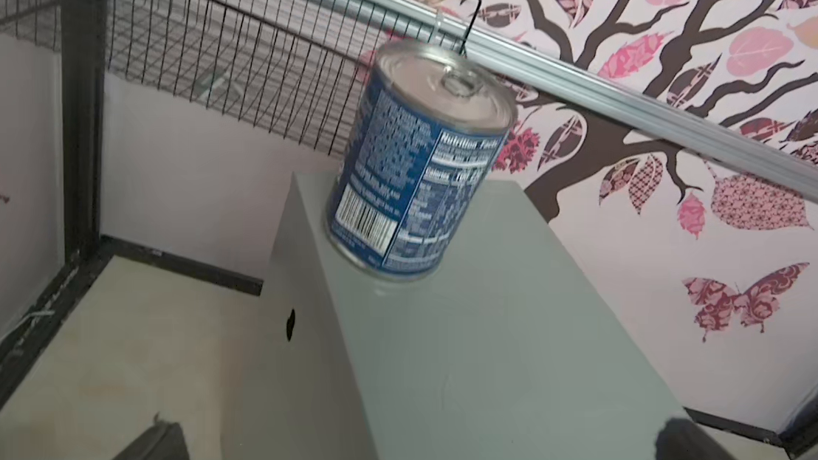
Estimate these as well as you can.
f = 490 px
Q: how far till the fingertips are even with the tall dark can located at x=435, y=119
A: Something like 165 millimeters.
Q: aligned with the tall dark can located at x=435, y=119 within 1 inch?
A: yep
